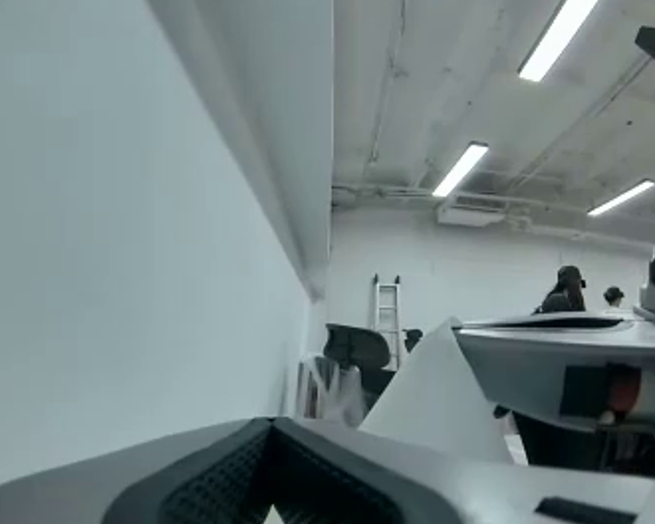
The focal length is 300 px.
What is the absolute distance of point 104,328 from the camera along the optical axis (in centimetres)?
18.7

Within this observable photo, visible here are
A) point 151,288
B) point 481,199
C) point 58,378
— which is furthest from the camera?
point 481,199

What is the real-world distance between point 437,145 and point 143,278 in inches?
149.47

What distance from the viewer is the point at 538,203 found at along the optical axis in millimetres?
4083

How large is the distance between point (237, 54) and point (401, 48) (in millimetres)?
2383

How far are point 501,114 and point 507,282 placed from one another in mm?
2631

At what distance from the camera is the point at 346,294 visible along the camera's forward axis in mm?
4421

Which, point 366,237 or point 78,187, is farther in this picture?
point 366,237

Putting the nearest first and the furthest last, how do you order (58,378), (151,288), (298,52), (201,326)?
(58,378) → (151,288) → (201,326) → (298,52)

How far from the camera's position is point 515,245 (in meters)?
4.646

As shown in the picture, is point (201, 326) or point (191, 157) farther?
point (201, 326)

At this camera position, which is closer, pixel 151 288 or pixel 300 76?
pixel 151 288

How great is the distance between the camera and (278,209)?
36.74 inches

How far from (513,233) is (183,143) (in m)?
5.449

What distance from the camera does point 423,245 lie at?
4627 mm

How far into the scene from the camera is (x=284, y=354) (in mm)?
1296

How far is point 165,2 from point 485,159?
4.197m

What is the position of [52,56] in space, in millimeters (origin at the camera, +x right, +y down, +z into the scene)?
(-158, -130, 114)

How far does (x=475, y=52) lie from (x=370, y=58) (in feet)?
2.935

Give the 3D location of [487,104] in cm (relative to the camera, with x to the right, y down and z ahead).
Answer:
(163.6, -156.0, 274.9)

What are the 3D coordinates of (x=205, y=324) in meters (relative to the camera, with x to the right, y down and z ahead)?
(-0.173, 0.090, 0.397)

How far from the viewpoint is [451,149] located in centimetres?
350.7

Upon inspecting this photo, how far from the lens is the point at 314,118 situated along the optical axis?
23.51 inches
